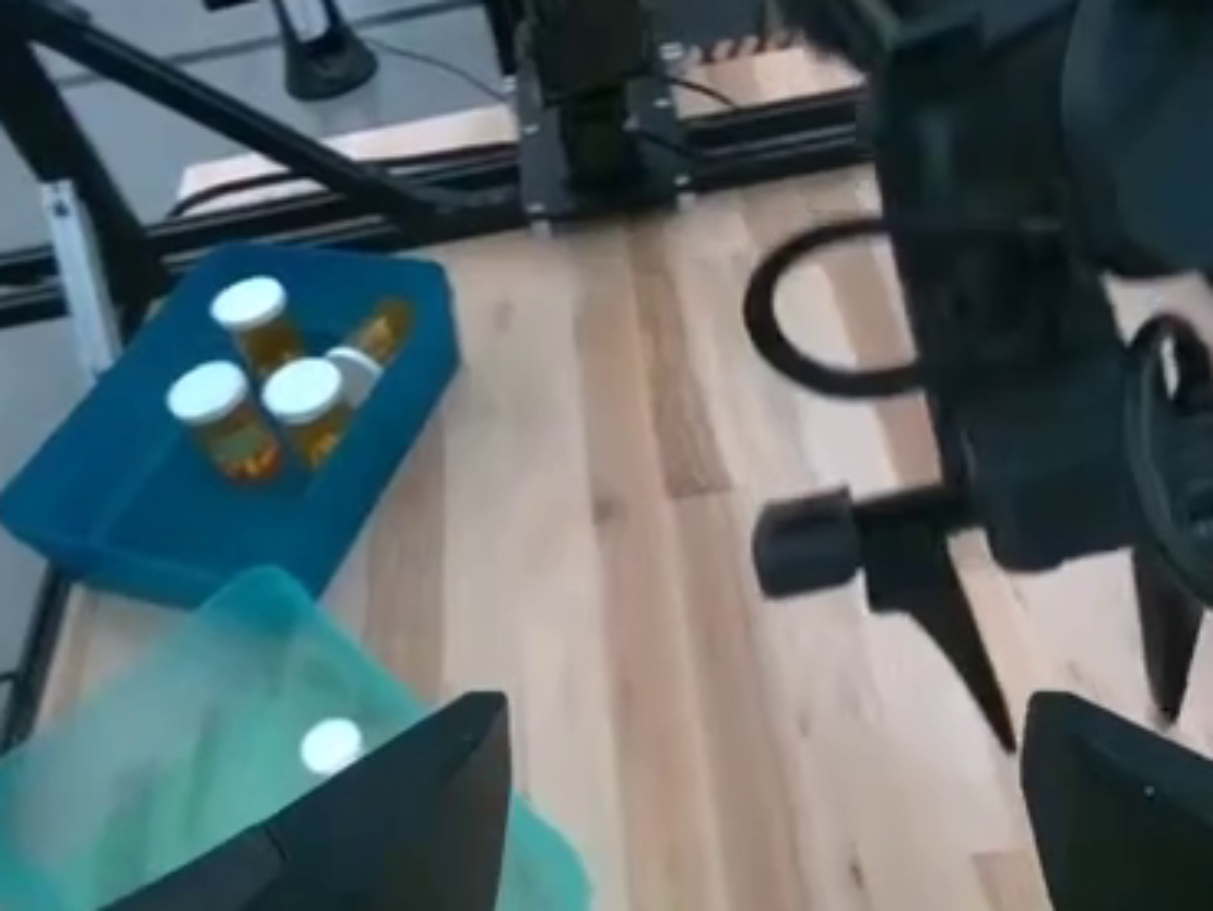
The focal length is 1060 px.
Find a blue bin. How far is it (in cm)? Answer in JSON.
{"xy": [116, 503], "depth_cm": 67.7}
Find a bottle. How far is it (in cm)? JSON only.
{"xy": [211, 407], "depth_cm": 63.0}
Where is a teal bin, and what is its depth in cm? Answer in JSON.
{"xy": [162, 768], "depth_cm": 55.7}
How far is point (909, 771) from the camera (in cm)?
50.3
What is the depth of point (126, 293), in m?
0.791
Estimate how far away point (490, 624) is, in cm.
59.1
